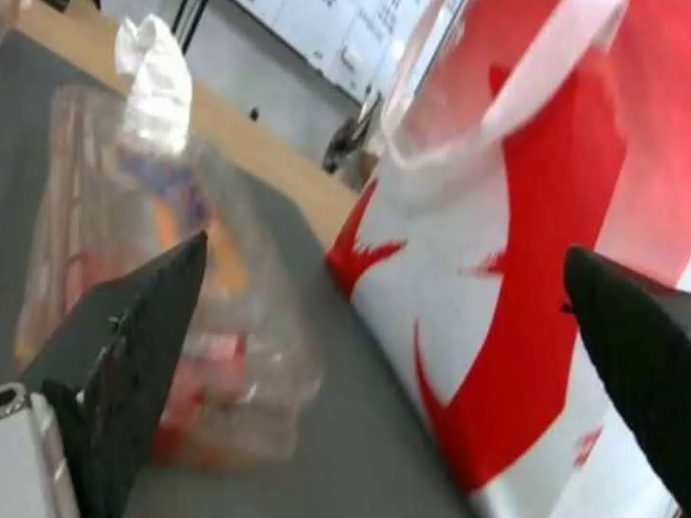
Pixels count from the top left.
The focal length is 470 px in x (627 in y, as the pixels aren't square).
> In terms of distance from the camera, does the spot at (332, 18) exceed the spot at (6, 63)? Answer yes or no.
yes
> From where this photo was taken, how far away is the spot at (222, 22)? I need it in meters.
2.74 m
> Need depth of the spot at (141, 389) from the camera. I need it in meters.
0.09 m
